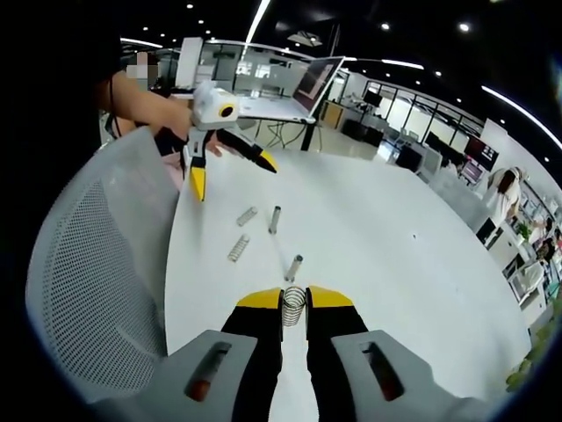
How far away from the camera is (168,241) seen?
0.949 ft

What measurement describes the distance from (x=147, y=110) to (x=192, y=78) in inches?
206.82

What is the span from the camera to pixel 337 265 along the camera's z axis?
12.51 inches

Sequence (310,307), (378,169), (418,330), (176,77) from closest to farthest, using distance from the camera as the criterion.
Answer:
(310,307) → (418,330) → (378,169) → (176,77)

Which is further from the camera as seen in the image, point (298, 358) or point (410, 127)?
point (410, 127)

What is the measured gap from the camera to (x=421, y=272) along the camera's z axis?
0.344 m

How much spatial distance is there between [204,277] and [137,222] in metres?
0.140

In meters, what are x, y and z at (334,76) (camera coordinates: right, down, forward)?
(0.137, -0.402, 0.454)

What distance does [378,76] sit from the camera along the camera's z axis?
4556 millimetres

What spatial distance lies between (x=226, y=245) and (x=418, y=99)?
21.252 ft

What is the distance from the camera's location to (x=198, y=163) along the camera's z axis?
24.8cm

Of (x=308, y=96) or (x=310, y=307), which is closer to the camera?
(x=310, y=307)

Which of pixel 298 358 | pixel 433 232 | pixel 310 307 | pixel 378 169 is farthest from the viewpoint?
pixel 378 169

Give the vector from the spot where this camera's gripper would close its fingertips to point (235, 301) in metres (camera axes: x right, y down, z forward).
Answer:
(-0.078, 0.068, 0.101)

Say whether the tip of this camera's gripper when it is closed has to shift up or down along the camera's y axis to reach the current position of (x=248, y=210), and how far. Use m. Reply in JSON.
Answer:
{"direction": "up", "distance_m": 0.056}

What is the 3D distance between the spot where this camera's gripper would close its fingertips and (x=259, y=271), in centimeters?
16.3

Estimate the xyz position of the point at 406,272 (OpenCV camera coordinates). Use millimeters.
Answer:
(259, 143, 336)

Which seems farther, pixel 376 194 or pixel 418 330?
pixel 376 194

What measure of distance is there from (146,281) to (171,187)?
22.0 cm

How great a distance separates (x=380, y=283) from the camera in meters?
0.302

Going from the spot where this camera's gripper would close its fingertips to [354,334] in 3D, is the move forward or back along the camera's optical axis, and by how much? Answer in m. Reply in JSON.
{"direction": "back", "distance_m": 0.067}

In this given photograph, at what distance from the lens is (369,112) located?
434.8cm

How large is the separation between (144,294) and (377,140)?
5.422 meters

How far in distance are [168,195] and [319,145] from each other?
3.311 m

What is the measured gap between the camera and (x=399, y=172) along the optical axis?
93.1 cm

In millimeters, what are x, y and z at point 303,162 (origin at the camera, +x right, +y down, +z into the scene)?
(50, -162, 648)

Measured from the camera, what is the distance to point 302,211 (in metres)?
0.422
